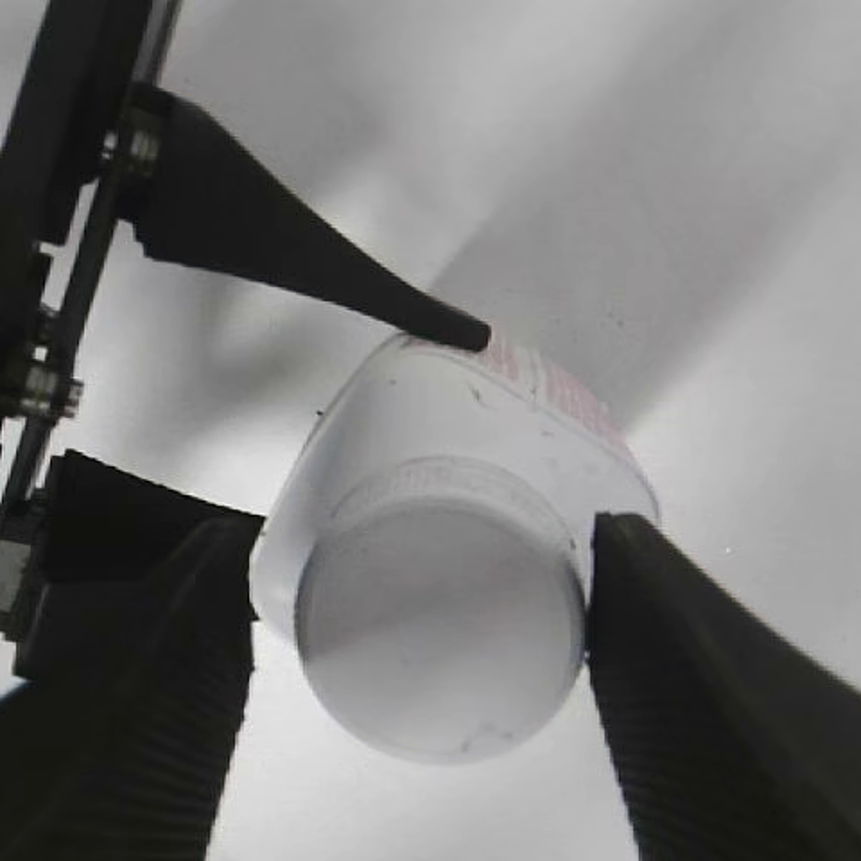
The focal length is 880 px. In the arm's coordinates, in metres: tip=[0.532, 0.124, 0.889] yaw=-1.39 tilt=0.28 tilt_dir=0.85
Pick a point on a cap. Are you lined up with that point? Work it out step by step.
Cap: at (440, 634)
Where the gripper would land: (420, 583)
Error right in the picture ≈ 0.004 m
Error up in the picture ≈ -0.004 m
Picture right, in the arm's axes = (cos(yaw), sin(yaw)) = (cos(-1.39), sin(-1.39)) = (0.180, -0.984)
Picture up, in the arm's axes = (-sin(yaw), cos(yaw)) = (0.984, 0.180)
Move = error right × picture right + error up × picture up = 0.004 × (0.180, -0.984) + (-0.004) × (0.984, 0.180) = (-0.003, -0.005) m
Goal = tip + move = (0.532, 0.124) + (-0.003, -0.005) = (0.529, 0.119) m
Distance to move = √((-0.003)² + (-0.005)²) = 0.006 m
Lined up (within 0.02 m)? 0.006 < 0.02, so yes
